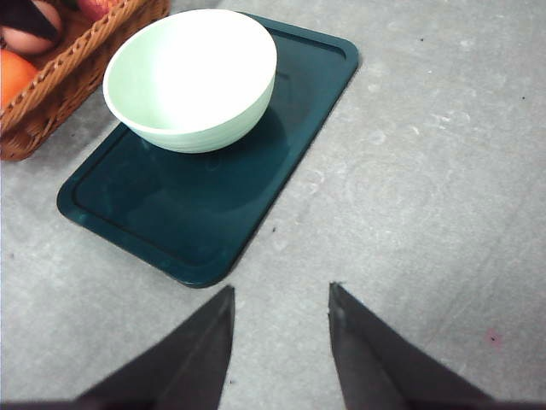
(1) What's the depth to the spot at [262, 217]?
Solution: around 29 cm
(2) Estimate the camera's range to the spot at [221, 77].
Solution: around 35 cm
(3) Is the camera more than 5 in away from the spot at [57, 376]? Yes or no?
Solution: yes
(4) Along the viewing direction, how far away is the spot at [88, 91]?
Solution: around 37 cm
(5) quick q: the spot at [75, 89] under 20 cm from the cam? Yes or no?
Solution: no
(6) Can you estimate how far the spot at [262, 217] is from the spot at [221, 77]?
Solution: around 14 cm
